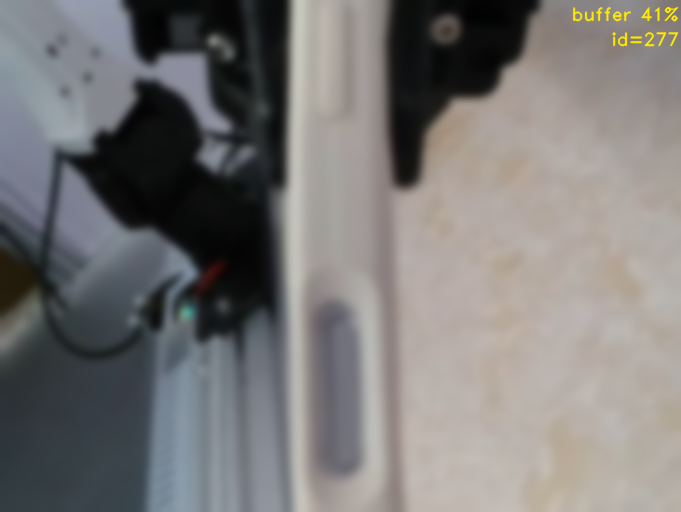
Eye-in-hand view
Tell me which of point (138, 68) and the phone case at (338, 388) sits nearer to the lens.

The phone case at (338, 388).

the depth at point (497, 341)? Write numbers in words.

Three hundred fifty-nine millimetres.

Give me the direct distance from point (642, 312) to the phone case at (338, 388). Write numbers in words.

Two hundred sixty-one millimetres.

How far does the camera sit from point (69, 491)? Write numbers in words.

Five hundred fifty-six millimetres.

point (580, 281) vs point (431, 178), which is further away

Point (431, 178).

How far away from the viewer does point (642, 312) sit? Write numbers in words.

Three hundred ten millimetres.

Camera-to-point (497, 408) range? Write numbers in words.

Three hundred thirty-three millimetres.

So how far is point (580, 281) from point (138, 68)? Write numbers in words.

Five hundred thirty-nine millimetres.

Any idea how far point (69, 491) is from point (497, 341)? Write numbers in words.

Three hundred sixty-seven millimetres.

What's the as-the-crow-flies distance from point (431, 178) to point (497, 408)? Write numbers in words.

One hundred ninety-one millimetres.

